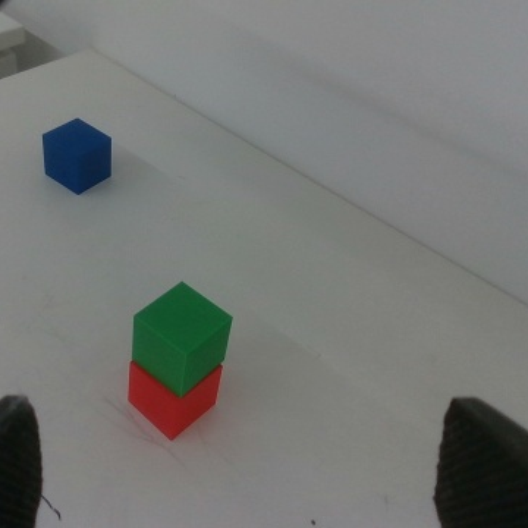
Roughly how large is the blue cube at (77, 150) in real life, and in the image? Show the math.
Physical size: about 7.7 cm
Edge pixels: (77, 119), (77, 192)
Apparent size = 192 - 119 = 73 px
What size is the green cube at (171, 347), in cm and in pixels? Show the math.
Physical size: about 6.8 cm
Edge pixels: (151, 373), (209, 301)
Apparent size = sqrt((209 - 151)^2 + (373 - 301)^2) = 92 px
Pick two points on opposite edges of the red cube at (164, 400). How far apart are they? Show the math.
Physical size: about 6.6 cm
Edge pixels: (129, 399), (213, 403)
Apparent size = sqrt((213 - 129)^2 + (403 - 399)^2) = 84 px
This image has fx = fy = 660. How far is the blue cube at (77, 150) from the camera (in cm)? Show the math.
Distance from the camera = focal length * physical size / apparent size = 660 * 7.7 / 73 = 69.6 cm
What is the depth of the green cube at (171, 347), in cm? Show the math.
Distance from the camera = focal length * physical size / apparent size = 660 * 6.8 / 92 = 48.8 cm
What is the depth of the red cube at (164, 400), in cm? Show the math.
Distance from the camera = focal length * physical size / apparent size = 660 * 6.6 / 84 = 51.9 cm
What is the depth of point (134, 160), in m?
0.762
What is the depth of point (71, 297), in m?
0.607
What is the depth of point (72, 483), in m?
0.484
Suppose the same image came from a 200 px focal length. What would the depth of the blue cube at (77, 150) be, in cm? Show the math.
Distance from the camera = focal length * physical size / apparent size = 200 * 7.7 / 73 = 21.1 cm
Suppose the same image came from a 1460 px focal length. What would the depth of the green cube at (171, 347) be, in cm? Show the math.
Distance from the camera = focal length * physical size / apparent size = 1460 * 6.8 / 92 = 107.9 cm
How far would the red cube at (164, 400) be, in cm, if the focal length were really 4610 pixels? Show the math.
Distance from the camera = focal length * physical size / apparent size = 4610 * 6.6 / 84 = 362.2 cm
